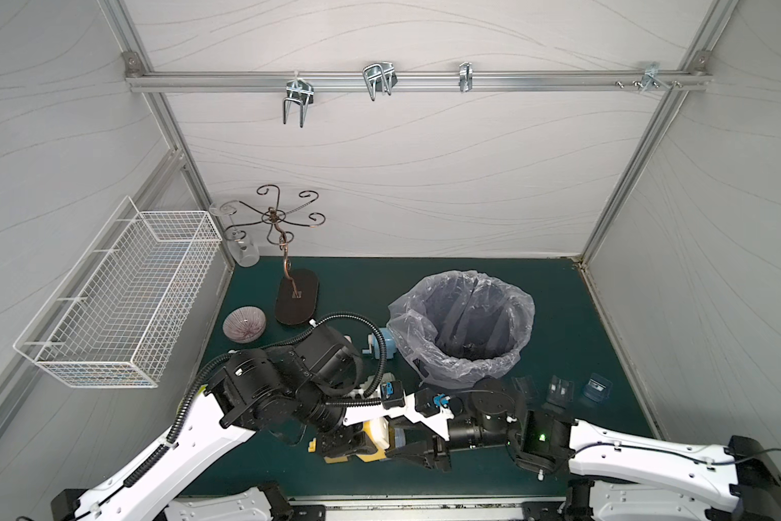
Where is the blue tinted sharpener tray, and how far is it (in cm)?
(597, 384), 94.9 cm
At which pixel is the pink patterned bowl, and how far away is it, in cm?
(243, 324), 104.7 cm
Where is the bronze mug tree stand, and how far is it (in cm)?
(298, 290), 111.3 cm
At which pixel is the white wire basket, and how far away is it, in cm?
(118, 319), 69.7 cm
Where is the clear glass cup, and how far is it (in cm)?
(240, 246), 98.7 cm
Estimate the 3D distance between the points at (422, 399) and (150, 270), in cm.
63.1
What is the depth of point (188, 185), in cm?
101.3
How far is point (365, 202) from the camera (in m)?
1.105
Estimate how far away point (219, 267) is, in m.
1.224
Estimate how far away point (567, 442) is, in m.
0.525
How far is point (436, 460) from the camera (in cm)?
56.5
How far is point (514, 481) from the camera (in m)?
0.809
